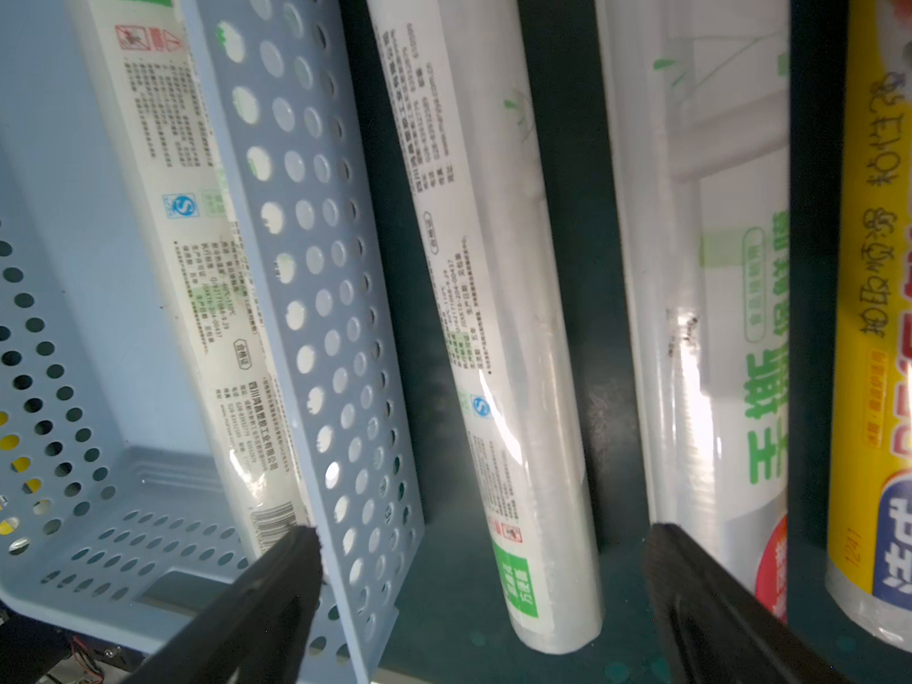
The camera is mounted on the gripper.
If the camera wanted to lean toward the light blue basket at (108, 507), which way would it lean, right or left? left
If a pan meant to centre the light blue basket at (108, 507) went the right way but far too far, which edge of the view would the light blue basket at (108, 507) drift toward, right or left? right
